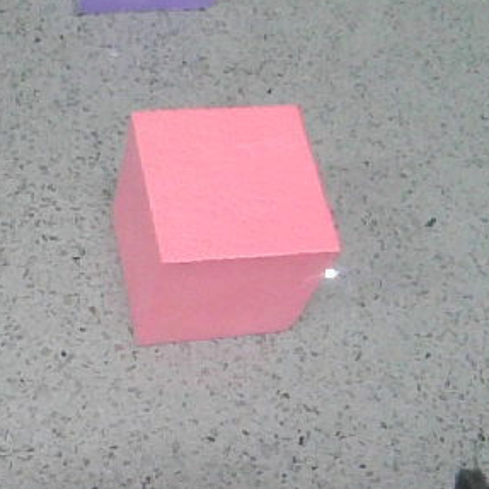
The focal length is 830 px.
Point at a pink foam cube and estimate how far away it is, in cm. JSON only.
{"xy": [229, 242], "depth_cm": 26.0}
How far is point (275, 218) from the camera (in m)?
0.27
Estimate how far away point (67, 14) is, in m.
0.37
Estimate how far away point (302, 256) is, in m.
0.26
